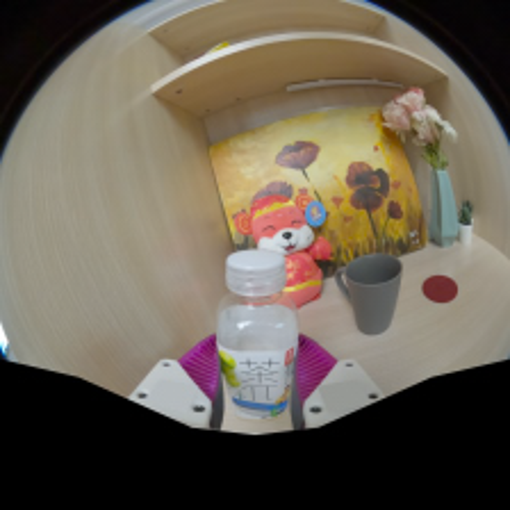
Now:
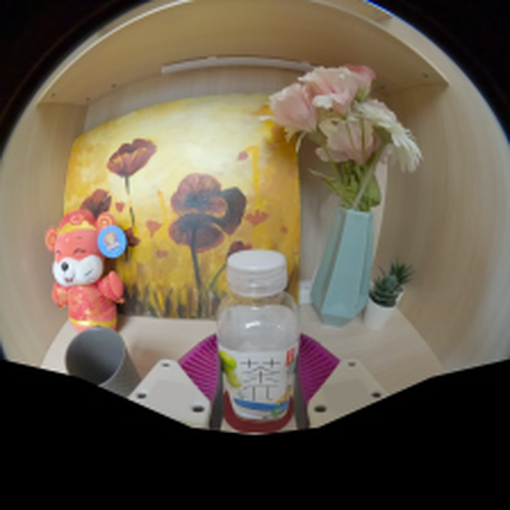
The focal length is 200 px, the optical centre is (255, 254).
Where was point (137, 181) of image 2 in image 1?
[313, 170]
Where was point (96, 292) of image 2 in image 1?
[309, 256]
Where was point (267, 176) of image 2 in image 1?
[392, 159]
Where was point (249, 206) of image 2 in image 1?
[390, 178]
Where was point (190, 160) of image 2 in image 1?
[348, 153]
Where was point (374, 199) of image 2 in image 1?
[446, 162]
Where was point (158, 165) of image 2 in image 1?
[326, 158]
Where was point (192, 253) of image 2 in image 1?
[368, 214]
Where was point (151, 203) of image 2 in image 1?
[331, 185]
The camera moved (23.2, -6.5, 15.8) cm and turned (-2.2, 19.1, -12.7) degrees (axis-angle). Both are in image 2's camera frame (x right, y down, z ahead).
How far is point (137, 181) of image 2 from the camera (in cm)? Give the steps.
In image 1: (313, 170)
Lens distortion: too large to triangulate
Estimated depth ≈ 27.6 cm
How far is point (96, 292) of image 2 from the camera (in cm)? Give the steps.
In image 1: (309, 256)
Lens distortion: too large to triangulate
Estimated depth ≈ 23.8 cm
